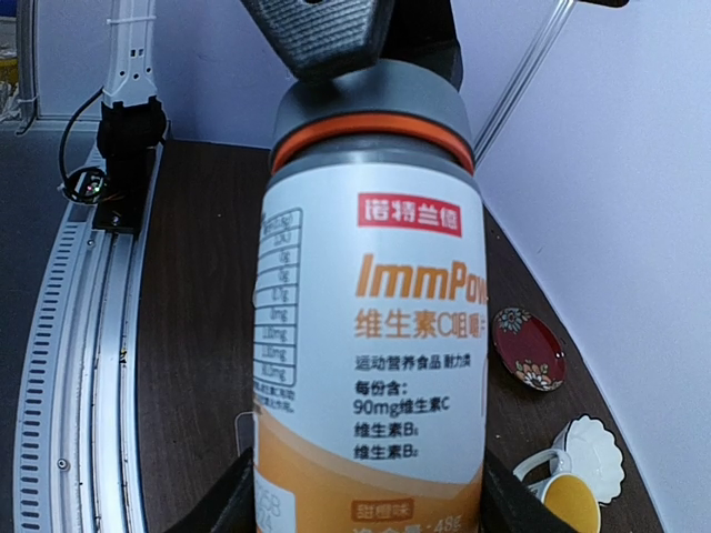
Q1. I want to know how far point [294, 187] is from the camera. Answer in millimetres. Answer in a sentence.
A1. The z-distance from the camera to point [294, 187] is 70 millimetres.

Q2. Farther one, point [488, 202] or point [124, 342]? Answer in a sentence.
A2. Of point [488, 202] and point [124, 342], the one sitting further away is point [488, 202].

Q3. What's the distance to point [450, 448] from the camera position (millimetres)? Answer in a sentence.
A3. The image puts point [450, 448] at a depth of 61 millimetres.

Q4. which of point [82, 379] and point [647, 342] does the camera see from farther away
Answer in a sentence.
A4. Between point [82, 379] and point [647, 342], the greater distance from the camera belongs to point [647, 342].

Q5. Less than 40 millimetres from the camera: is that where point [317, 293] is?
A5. No.

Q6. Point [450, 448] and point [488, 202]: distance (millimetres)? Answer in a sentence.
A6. Taking depth into account, point [450, 448] and point [488, 202] are 897 millimetres apart.

